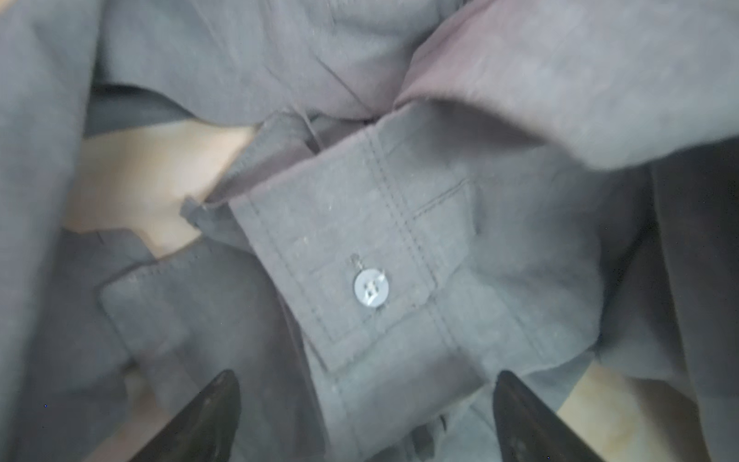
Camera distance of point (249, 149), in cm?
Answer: about 15.1cm
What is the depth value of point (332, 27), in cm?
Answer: about 17.3cm
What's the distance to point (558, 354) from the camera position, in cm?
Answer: about 12.9cm
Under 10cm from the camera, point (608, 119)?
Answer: yes
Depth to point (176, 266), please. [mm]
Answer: about 129mm
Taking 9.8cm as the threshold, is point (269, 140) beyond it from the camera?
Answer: yes
